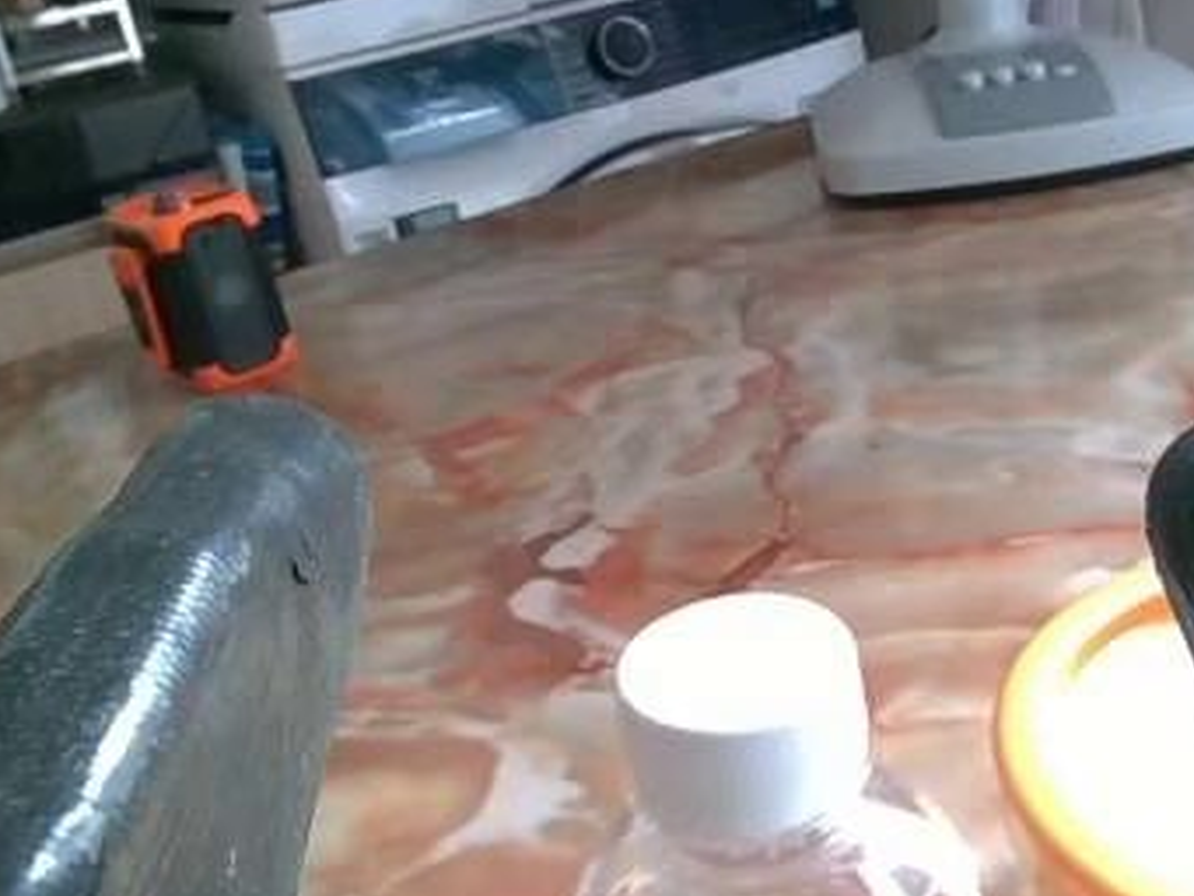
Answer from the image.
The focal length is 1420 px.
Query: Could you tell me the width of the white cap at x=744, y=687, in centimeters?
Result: ~3.0 cm
